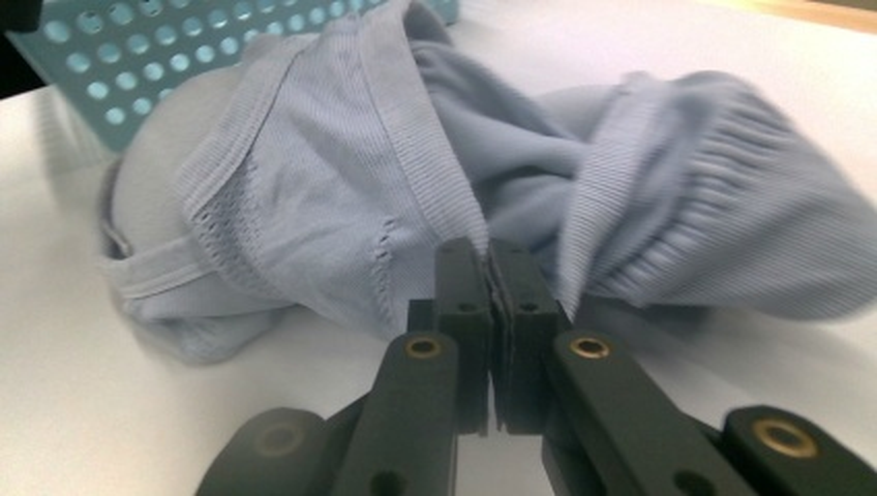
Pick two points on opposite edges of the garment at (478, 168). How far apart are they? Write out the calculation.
Actual size ≈ 20.6 cm
Endpoints: (111, 195), (812, 144)
Size in pixels = √((812 − 111)² + (195 − 144)²) = 703 px
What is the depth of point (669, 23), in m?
0.310
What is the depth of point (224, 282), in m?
0.138
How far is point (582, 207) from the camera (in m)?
0.115
